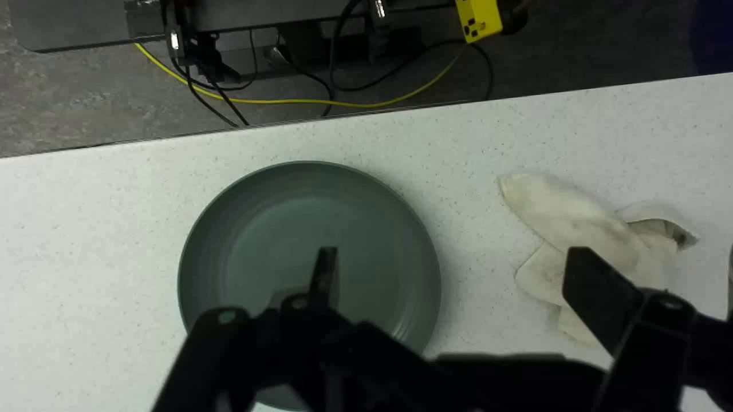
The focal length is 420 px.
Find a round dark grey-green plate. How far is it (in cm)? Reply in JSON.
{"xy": [301, 206], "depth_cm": 42.5}
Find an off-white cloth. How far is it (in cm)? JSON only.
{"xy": [637, 236], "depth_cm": 41.0}
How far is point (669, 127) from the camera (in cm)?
42.3
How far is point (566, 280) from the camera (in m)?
0.16
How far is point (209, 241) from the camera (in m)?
0.41
